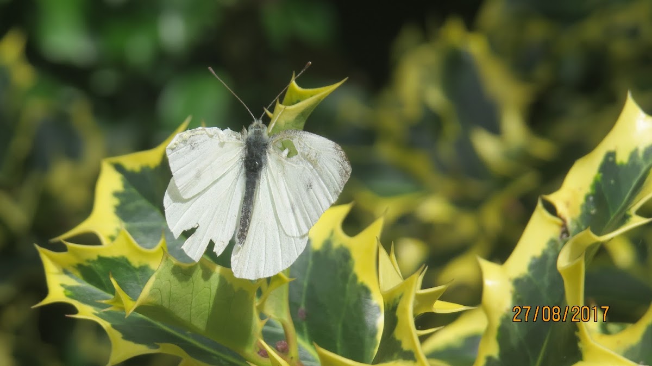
Find the distance between the white butterfly and the camera. Reply in plain English. Estimated at 0.239 meters.
Quick one: is the white butterfly under 0.1 meters wide? yes
